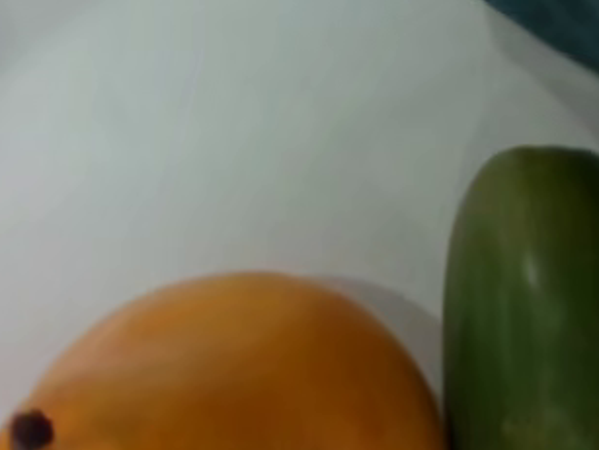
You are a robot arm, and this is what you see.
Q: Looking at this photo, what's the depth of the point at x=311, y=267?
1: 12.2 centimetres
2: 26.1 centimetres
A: 2: 26.1 centimetres
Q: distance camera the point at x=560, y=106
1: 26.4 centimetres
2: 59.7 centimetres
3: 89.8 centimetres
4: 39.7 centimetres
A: 1: 26.4 centimetres
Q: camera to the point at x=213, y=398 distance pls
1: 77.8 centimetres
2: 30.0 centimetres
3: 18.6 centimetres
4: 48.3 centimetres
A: 3: 18.6 centimetres
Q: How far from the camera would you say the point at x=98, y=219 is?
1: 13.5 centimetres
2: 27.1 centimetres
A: 2: 27.1 centimetres
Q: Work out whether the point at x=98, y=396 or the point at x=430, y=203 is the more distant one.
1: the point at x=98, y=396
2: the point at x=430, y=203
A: 2: the point at x=430, y=203
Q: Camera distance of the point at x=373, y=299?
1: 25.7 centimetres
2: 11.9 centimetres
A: 1: 25.7 centimetres
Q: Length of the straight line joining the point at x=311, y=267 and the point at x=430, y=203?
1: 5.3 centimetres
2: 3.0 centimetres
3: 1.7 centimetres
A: 2: 3.0 centimetres
